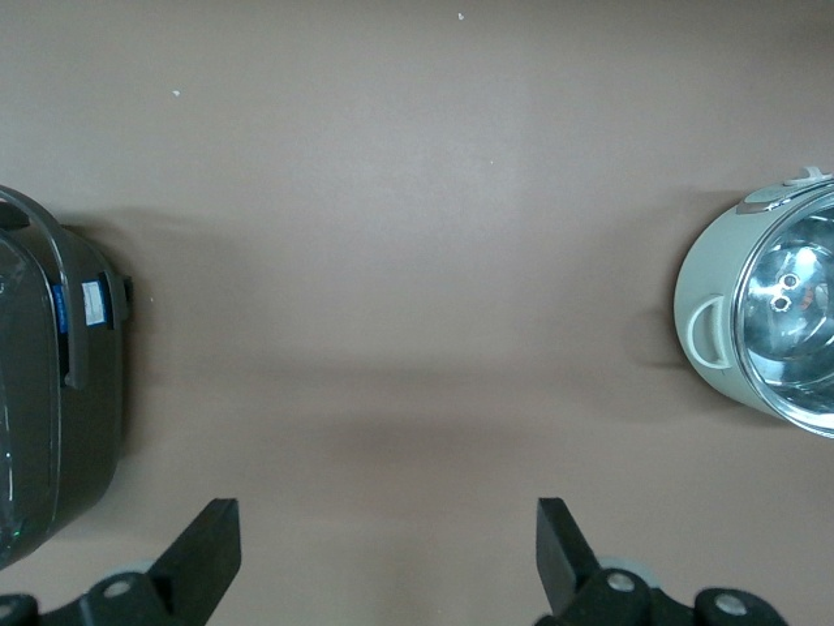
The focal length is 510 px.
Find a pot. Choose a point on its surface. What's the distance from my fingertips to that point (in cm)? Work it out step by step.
Where the fingertips would meet: pixel (389, 509), depth ≈ 16.4 cm
Pot: pixel (768, 314), depth ≈ 55.6 cm
Ahead = object depth − fingertip depth = 55.6 − 16.4 = 39.2 cm
Right of the fingertips ≈ 39.6 cm
Down from the fingertips ≈ -6.6 cm
Straight-line distance = √(ahead² + right² + down²) = √(39.2² + 39.6² + (-6.6)²) = 56.1 cm
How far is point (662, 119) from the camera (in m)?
0.573
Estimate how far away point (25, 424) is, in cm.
45.5
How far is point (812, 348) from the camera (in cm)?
56.2
